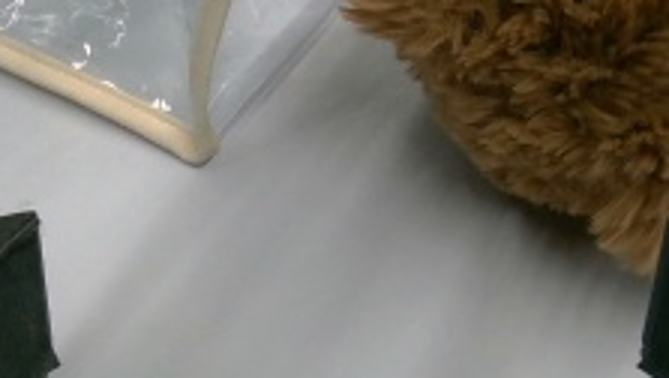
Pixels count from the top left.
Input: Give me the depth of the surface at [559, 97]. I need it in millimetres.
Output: 140 mm
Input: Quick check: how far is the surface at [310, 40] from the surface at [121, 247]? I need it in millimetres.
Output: 110 mm
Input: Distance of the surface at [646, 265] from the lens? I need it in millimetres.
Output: 160 mm
